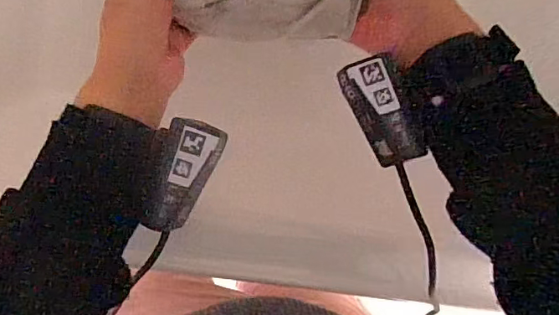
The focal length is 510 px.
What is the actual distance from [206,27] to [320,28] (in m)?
0.082

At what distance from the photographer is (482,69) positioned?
32.9 centimetres

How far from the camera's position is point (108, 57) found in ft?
0.980

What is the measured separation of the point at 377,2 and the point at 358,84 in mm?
66

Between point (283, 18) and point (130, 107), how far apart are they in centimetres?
13.2

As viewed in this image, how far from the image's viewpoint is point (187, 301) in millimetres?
484

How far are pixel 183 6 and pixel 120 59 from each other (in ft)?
0.203

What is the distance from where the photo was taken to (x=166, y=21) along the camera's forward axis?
0.321 meters

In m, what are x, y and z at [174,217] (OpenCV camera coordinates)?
(-0.065, 0.036, 0.305)

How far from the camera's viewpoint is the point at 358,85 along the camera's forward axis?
1.069 feet

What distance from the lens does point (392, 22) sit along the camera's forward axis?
1.129 ft

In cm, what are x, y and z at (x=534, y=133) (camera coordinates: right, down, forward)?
(14.7, -1.5, 32.2)

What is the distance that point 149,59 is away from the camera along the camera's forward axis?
12.26 inches

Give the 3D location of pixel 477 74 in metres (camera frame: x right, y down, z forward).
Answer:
(0.119, -0.052, 0.330)

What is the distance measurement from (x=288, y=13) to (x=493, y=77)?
139 millimetres

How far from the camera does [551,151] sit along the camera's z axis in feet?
1.047

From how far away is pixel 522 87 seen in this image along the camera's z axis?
325mm
